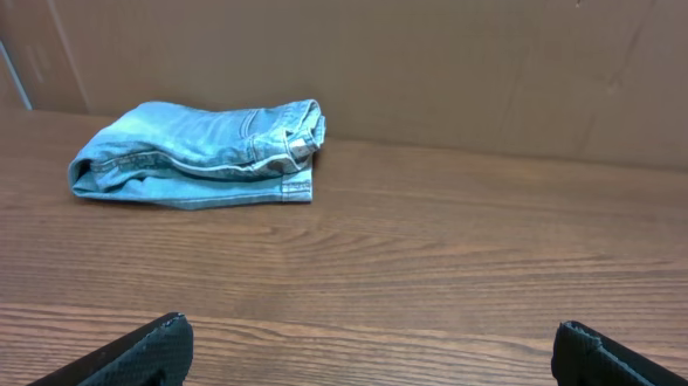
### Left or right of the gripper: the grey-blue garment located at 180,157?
Left.

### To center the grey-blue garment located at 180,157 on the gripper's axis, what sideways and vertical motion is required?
213mm left and 65mm down.

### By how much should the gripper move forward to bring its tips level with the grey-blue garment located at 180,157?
319mm.

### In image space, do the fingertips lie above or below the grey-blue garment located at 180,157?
Below.

